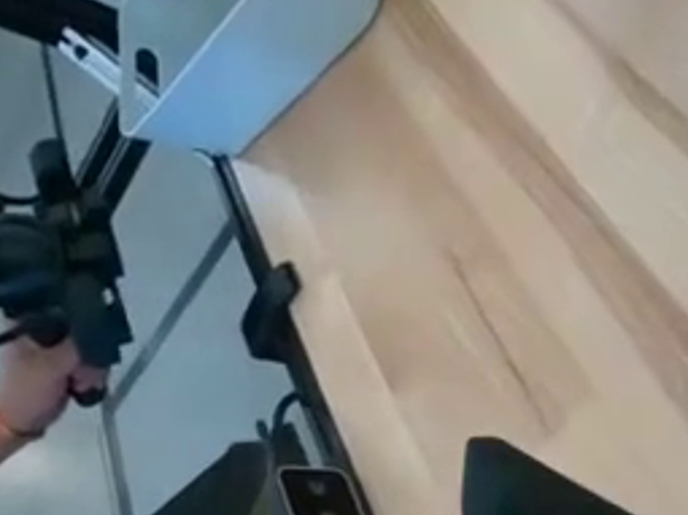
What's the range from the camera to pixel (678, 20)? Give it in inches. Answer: The camera is 14.3 in from pixel (678, 20).
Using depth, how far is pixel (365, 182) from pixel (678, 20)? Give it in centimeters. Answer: About 19.1 cm apart.
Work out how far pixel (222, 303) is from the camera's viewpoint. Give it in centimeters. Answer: Close to 228.4 cm.
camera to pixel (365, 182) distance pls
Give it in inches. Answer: 19.8 in from the camera.
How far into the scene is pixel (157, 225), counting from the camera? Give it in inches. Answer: 105.7 in from the camera.
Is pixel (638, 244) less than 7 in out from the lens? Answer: No
